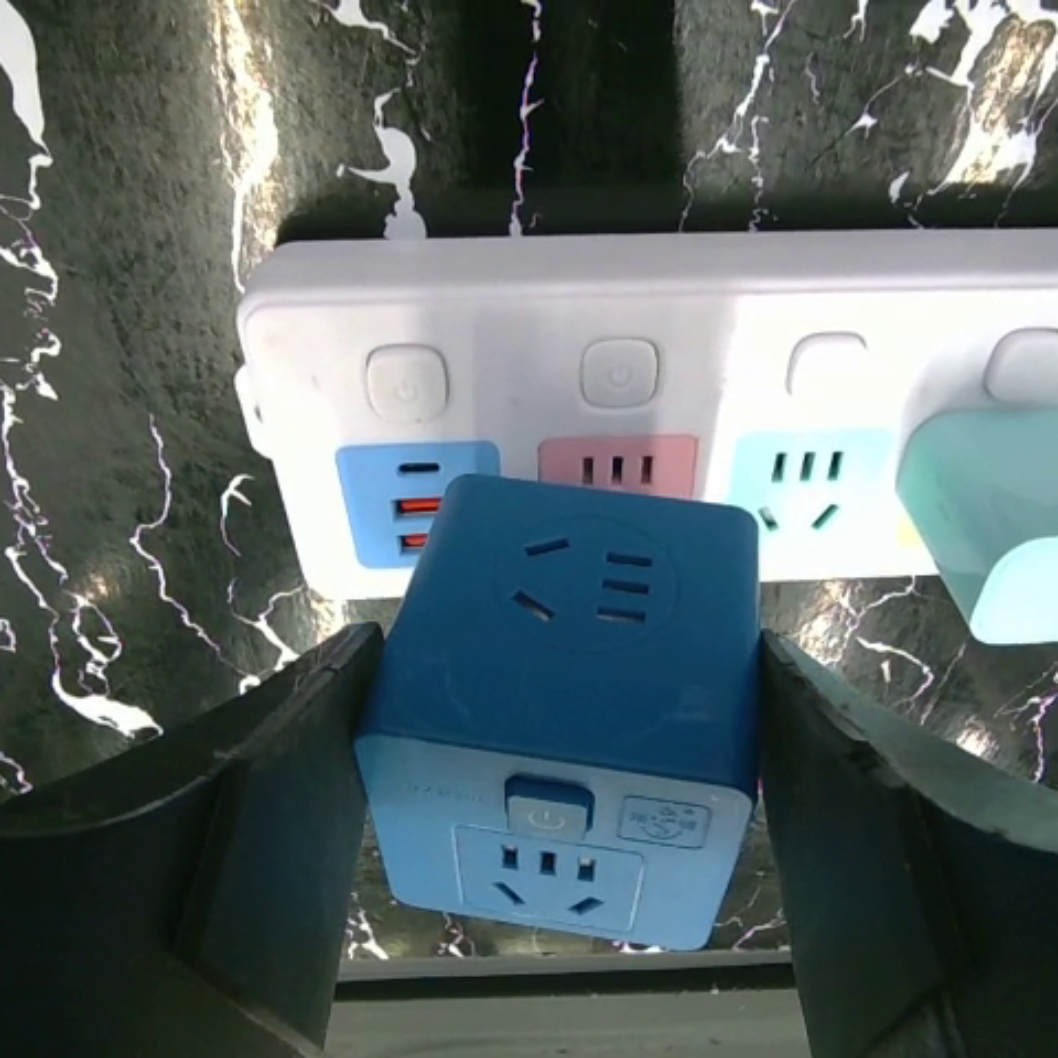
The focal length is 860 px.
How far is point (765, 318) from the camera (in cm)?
16.4
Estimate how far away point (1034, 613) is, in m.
0.161
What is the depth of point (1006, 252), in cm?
17.0
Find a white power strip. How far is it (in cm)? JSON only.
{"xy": [713, 342], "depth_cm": 16.6}
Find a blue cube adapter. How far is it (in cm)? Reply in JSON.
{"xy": [560, 732], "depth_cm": 11.9}
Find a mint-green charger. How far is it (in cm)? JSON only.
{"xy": [1054, 541], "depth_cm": 15.0}
